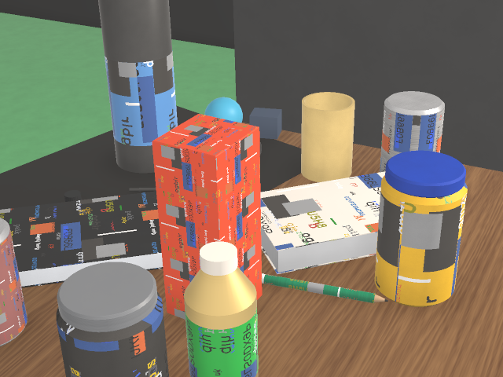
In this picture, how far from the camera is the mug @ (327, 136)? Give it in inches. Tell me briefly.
The mug @ (327, 136) sits about 37.6 in away.
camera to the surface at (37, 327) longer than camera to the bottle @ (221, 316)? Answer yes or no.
Yes
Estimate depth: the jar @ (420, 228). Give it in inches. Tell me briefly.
Maybe 27.6 in.
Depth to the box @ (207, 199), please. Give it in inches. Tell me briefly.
It's roughly 25.8 in from the lens.
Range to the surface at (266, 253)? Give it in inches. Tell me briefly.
33.0 in from the camera.
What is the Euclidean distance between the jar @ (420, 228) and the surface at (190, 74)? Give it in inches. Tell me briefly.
Estimated: 112.3 in.
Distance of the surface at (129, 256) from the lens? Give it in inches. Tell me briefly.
It's roughly 31.5 in from the lens.
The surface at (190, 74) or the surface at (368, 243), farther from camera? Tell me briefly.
Probably the surface at (190, 74).
